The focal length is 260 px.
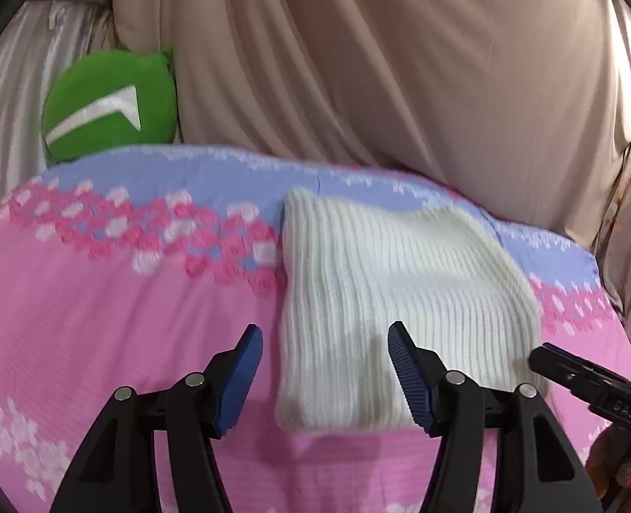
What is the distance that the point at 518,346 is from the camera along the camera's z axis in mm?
149

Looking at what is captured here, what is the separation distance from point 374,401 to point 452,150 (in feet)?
1.620

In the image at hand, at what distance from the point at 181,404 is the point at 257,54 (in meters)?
0.535

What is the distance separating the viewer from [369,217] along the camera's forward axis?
8.68 inches

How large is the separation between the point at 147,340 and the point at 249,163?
0.303 m

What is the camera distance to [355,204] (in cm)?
23.3

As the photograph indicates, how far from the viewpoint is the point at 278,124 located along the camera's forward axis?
0.493 meters

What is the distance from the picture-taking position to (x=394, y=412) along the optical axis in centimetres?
11.8

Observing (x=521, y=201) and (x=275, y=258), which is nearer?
(x=275, y=258)

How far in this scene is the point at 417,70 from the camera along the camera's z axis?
34.6 cm

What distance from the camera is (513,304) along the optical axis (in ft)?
0.567

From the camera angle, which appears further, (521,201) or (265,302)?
(521,201)

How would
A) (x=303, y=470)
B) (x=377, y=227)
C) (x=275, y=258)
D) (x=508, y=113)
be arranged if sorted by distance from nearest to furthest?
(x=303, y=470) < (x=377, y=227) < (x=275, y=258) < (x=508, y=113)

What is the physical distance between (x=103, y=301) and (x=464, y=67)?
0.591 m

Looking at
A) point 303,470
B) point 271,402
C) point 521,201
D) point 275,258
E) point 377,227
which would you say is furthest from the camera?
point 521,201

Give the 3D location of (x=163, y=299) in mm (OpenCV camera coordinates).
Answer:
(-124, 35, 188)

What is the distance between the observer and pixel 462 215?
27.0 cm

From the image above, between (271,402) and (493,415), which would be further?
(271,402)

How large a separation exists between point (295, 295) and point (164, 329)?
106 millimetres

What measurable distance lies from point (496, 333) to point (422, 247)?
0.316 ft

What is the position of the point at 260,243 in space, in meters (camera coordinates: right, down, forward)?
(-0.058, -0.014, 0.272)

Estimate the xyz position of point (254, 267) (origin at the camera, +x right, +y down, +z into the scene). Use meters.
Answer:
(-0.057, 0.011, 0.245)

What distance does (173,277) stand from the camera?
0.684ft
